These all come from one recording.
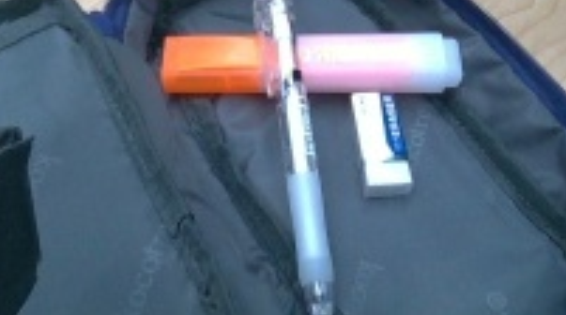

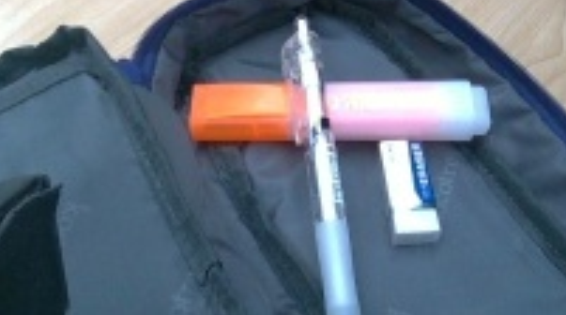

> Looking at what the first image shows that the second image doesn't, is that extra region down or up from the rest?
down
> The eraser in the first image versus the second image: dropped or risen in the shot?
risen
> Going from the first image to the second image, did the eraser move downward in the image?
yes
